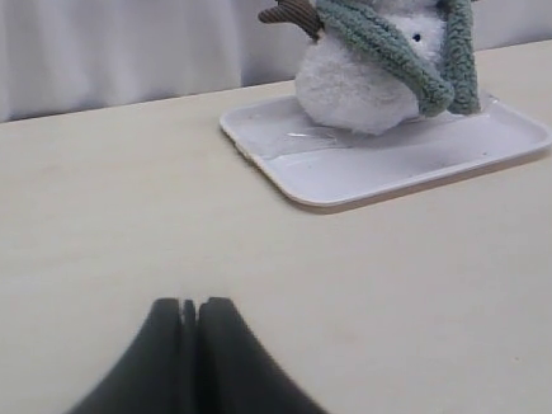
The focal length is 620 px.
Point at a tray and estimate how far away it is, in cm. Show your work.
Position in the image: (322, 166)
Endpoints: (240, 152), (545, 150)
Apparent size = sqrt((545 - 240)^2 + (152 - 150)^2) = 305 px
Actual size ≈ 26.0 cm
Depth = focal length * actual size / apparent size = 620 * 26.0 / 305 = 52.9 cm
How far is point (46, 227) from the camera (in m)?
0.49
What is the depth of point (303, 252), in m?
0.45
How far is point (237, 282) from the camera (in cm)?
42.4
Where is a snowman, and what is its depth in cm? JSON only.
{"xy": [387, 61], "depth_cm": 49.9}
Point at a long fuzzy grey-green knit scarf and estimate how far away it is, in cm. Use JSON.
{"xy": [449, 88], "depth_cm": 48.7}
